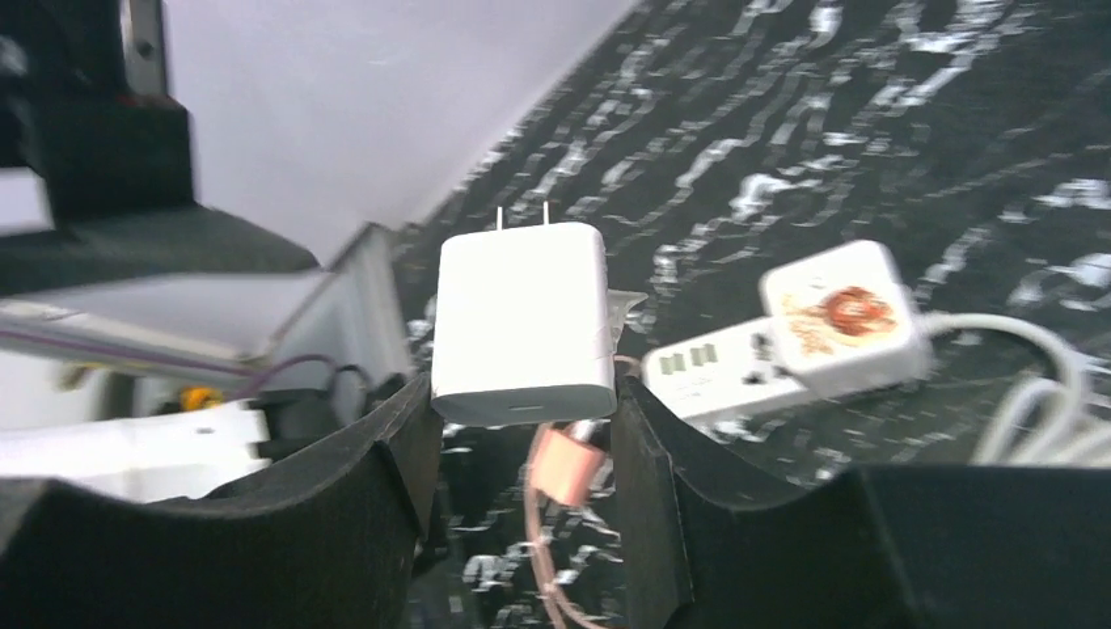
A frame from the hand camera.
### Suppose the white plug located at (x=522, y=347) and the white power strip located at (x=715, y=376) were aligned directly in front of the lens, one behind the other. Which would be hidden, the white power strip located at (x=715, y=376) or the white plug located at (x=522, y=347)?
the white power strip

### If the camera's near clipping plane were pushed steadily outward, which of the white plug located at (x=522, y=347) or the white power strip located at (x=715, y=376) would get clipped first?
the white plug

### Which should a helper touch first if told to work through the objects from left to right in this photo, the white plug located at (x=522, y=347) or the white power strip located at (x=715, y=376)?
the white plug

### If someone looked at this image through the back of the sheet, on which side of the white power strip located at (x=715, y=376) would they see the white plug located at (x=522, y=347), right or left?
right

